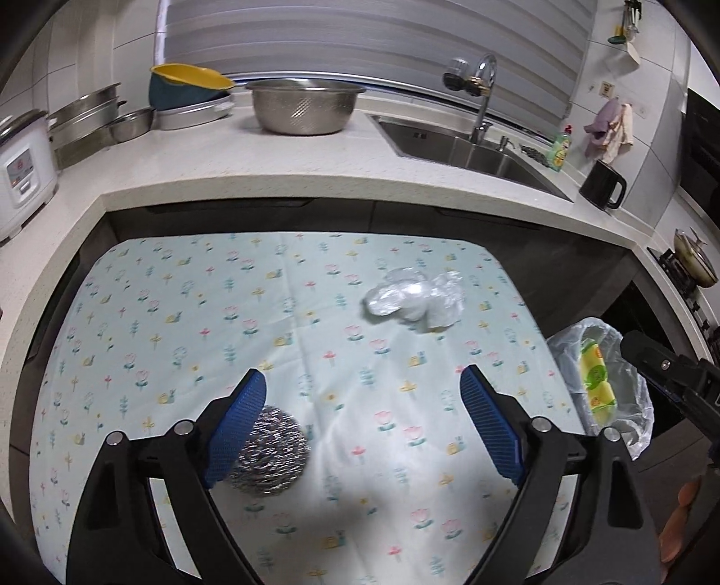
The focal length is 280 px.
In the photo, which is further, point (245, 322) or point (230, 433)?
point (245, 322)

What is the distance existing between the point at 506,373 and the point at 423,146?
2.681 ft

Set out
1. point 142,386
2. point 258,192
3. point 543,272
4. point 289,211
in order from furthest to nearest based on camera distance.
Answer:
point 543,272
point 289,211
point 258,192
point 142,386

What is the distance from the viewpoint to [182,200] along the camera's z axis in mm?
362

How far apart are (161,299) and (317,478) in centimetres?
27.2

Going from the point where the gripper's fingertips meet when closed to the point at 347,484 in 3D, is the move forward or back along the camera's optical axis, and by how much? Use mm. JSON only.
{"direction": "forward", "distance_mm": 56}

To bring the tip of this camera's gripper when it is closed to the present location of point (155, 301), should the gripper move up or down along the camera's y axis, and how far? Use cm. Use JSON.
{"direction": "up", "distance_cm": 2.3}

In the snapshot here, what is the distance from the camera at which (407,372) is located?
0.875 ft

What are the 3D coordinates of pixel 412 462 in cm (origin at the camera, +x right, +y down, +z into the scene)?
(4.5, 14.7, 20.5)

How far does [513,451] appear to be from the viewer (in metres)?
0.064

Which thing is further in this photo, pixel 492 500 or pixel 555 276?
pixel 555 276

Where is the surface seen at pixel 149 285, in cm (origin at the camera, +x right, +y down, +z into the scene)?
(-28.1, -1.0, 29.0)

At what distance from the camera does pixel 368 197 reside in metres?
0.430

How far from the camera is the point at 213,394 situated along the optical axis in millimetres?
219

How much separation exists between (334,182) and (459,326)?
275 mm

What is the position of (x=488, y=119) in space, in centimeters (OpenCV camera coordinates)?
(51.3, -69.7, 87.6)

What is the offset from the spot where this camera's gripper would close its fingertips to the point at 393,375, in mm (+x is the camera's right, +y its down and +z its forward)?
(32, 47, 131)

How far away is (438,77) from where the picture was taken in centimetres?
75.8

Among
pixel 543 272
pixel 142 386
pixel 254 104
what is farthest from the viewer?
pixel 543 272

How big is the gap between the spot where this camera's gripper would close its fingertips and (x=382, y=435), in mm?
129

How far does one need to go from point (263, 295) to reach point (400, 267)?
18.3 centimetres

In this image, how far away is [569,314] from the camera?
0.946m

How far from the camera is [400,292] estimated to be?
0.940 feet

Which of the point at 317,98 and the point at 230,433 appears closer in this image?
the point at 230,433

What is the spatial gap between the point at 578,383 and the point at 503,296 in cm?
17.3

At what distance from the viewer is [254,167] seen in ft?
1.263

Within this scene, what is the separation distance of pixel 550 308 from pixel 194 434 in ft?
3.606
